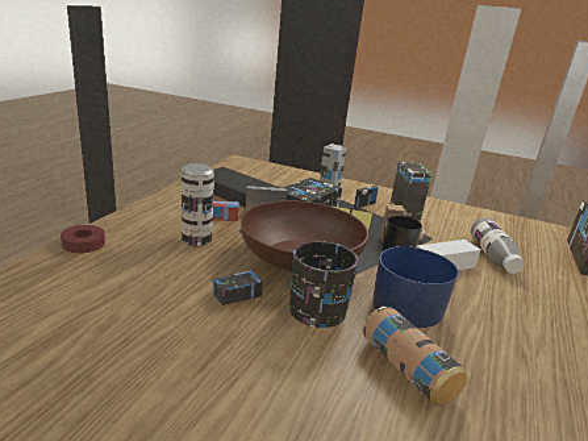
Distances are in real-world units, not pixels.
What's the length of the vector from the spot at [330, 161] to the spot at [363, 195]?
~12.5 centimeters
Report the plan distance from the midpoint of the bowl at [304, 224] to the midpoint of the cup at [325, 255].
~15.5 centimeters
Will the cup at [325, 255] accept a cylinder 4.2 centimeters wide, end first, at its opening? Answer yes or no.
yes
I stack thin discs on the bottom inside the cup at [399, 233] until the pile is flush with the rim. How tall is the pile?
~5.4 centimeters
